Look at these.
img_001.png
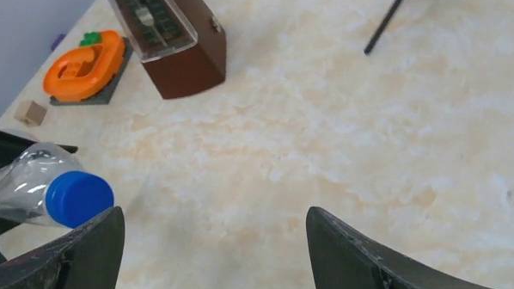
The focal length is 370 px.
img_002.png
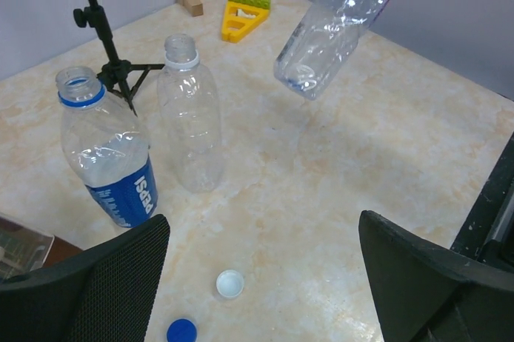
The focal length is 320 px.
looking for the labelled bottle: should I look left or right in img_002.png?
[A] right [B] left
[B]
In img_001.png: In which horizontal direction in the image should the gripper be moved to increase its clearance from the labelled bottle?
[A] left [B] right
[B]
